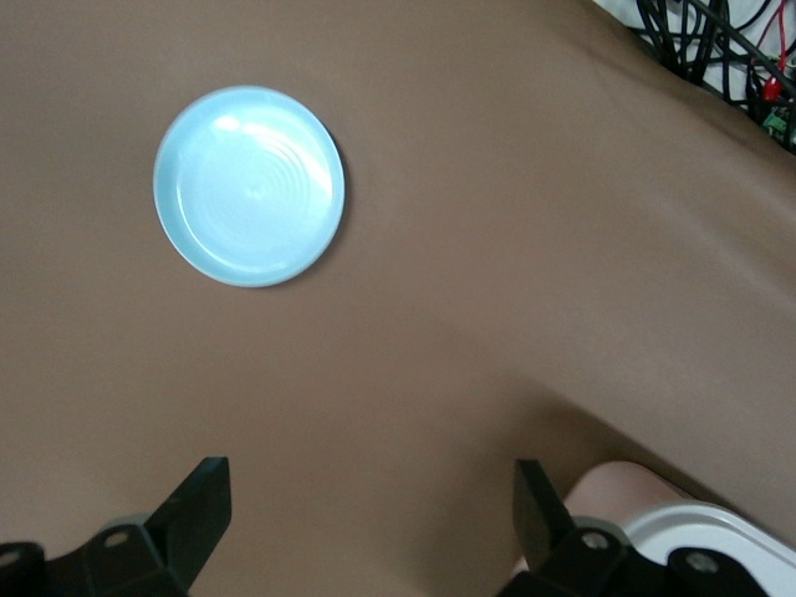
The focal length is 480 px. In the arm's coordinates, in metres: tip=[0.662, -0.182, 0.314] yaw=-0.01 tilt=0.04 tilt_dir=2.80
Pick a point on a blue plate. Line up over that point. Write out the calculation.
Blue plate: at (250, 183)
Spot straight below the gripper: (405, 343)
Offset right in the image ≈ -0.148 m
Offset up in the image ≈ 0.160 m
Image right, in the arm's axes = (cos(yaw), sin(yaw)) = (cos(-0.01), sin(-0.01)) = (1.000, -0.010)
Image up, in the arm's axes = (-sin(yaw), cos(yaw)) = (0.010, 1.000)
Move = offset right × image right + offset up × image up = -0.148 × (1.000, -0.010) + 0.160 × (0.010, 1.000) = (-0.146, 0.161) m
Goal = tip + move = (0.662, -0.182) + (-0.146, 0.161) = (0.516, -0.021) m
Length of the move = √((-0.146)² + 0.161²) = 0.217 m
Lined up to begin with (within 0.02 m)? 0.217 ≥ 0.02, so no
